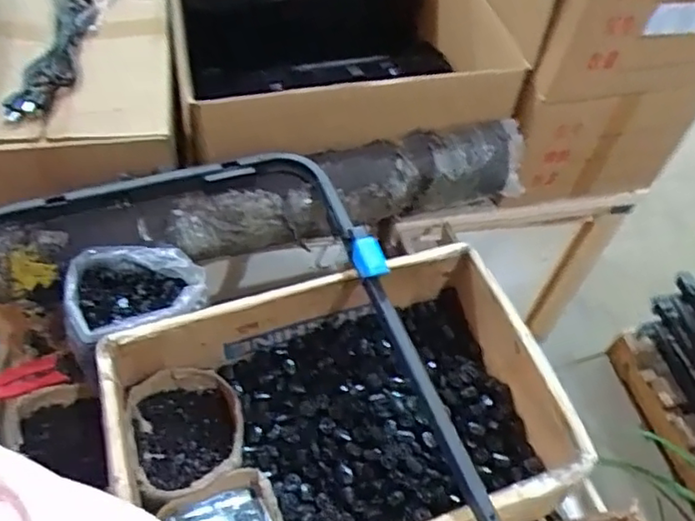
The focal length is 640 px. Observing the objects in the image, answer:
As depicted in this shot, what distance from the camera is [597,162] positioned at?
1.13m

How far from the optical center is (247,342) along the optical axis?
0.89m

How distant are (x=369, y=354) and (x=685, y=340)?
42.44 inches

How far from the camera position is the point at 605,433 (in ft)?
5.20

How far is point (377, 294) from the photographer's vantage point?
2.598ft

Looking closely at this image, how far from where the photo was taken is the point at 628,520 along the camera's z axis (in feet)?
2.40

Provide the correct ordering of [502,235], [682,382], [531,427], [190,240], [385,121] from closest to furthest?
[531,427]
[190,240]
[385,121]
[502,235]
[682,382]

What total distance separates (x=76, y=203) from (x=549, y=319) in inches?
44.97

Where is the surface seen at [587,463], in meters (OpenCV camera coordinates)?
(0.274, 0.232, 0.725)

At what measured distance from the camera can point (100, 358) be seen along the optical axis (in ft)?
2.46

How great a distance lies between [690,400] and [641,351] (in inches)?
6.54

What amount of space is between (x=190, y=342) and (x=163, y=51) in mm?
524

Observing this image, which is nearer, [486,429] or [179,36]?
[486,429]

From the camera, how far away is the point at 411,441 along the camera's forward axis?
0.84 m

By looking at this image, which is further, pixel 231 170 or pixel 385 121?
pixel 385 121

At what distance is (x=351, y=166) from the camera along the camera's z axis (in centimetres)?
98.2

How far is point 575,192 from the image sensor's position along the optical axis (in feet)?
3.97

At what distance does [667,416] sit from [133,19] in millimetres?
1514

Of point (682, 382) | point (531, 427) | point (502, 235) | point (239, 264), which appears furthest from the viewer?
point (682, 382)

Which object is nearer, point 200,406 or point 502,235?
point 200,406

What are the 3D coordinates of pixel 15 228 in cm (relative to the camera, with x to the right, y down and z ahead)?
(-44.2, -4.3, 84.8)

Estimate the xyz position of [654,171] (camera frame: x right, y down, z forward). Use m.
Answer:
(0.575, -0.166, 1.193)

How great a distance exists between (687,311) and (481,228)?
64.6 cm
